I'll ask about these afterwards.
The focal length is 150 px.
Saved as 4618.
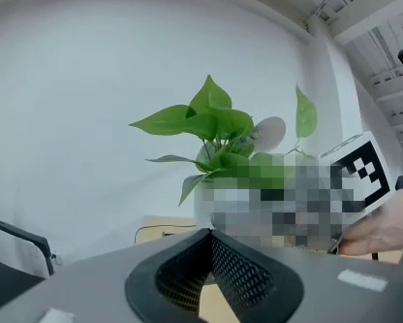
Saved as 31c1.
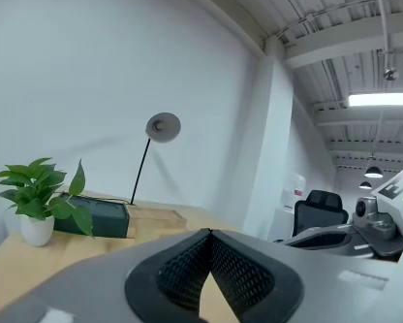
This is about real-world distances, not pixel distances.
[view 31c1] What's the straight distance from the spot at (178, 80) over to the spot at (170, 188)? Roughly 79.7 centimetres
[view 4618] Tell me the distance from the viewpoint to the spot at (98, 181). Roughly 66.3 centimetres
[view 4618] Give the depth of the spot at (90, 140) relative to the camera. Roughly 65.8 centimetres
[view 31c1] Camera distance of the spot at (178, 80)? Roughly 99.6 centimetres
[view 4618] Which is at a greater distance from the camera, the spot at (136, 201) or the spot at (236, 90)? The spot at (236, 90)
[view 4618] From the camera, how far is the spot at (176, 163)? Roughly 77.2 centimetres
